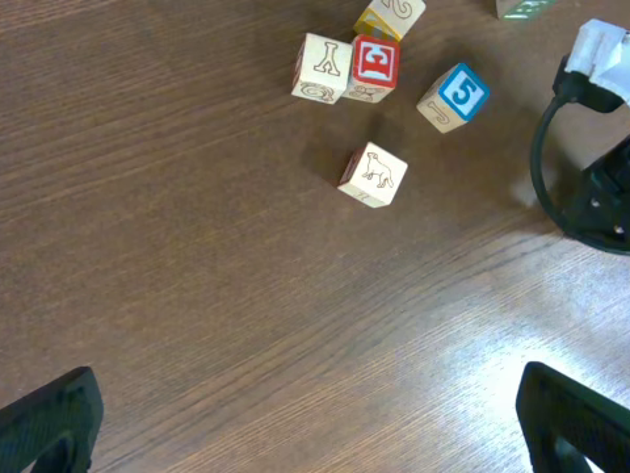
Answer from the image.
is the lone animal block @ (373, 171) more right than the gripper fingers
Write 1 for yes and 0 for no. 1
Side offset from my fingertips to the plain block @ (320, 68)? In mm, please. Right 6 mm
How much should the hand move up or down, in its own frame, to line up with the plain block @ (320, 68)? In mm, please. Up 50 mm
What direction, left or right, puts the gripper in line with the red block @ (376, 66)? Right
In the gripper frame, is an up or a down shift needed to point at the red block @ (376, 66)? Up
